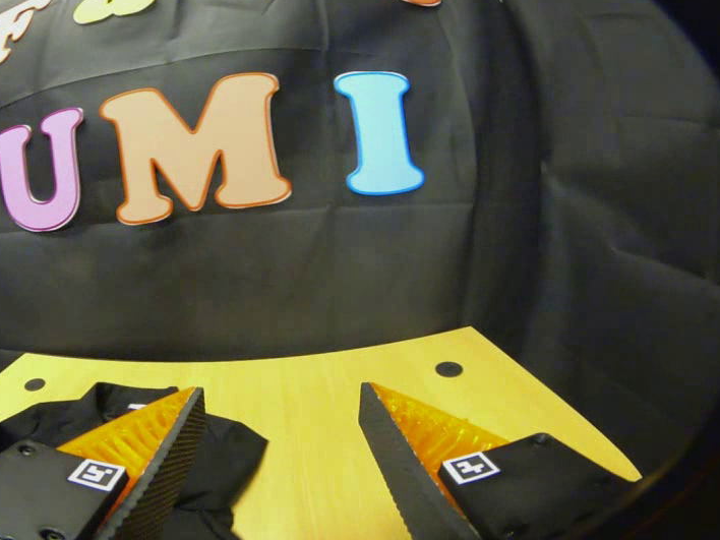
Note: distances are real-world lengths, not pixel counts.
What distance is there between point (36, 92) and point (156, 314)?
2.281 ft

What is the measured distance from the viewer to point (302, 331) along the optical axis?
74.0 centimetres

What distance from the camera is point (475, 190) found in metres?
0.745

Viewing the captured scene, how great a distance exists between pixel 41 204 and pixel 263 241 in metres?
0.531

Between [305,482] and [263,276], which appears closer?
[305,482]

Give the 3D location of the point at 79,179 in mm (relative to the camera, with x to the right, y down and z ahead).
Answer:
(-568, -227, 494)

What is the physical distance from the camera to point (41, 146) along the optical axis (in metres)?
0.430

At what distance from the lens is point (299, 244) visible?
2.242 ft

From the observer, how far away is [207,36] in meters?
0.496

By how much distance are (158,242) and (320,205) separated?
13.78 inches

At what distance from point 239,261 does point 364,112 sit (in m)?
0.449

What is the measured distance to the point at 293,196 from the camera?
2.141 feet

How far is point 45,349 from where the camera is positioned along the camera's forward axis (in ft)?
1.797

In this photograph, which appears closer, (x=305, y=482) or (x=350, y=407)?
(x=305, y=482)

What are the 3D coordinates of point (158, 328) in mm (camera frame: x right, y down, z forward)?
(-444, 154, 641)

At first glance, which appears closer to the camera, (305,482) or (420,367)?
(305,482)

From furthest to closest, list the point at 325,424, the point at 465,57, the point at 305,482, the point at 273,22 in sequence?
the point at 465,57 → the point at 273,22 → the point at 325,424 → the point at 305,482

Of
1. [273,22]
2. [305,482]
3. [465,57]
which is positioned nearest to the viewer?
[305,482]

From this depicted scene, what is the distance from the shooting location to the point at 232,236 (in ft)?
2.091

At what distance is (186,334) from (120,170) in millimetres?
438

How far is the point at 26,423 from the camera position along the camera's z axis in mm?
282

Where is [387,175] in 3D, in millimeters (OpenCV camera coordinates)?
(67, -226, 692)

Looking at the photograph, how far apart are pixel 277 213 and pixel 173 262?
24.8 centimetres
